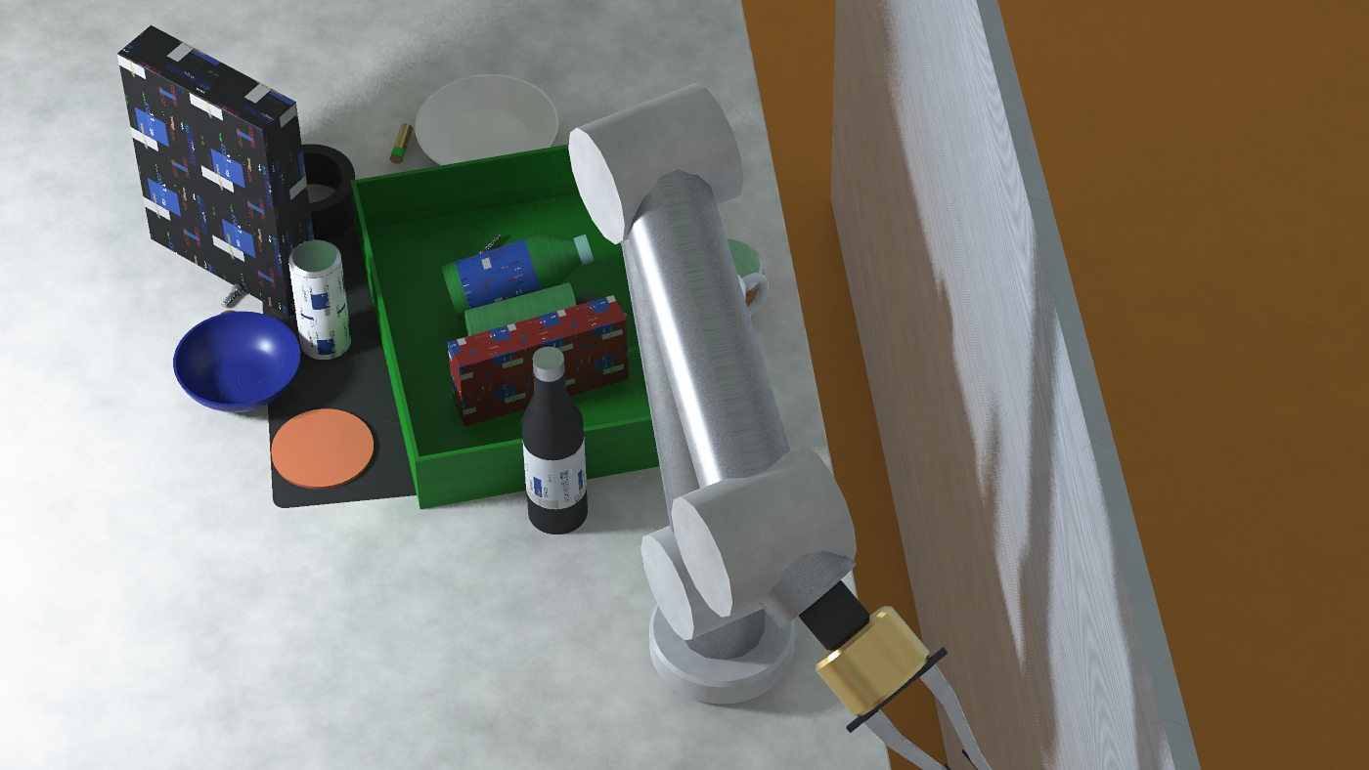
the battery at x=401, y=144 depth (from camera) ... 13 feet
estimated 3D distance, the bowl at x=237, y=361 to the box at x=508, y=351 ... 1 foot
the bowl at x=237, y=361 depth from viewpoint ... 12 feet
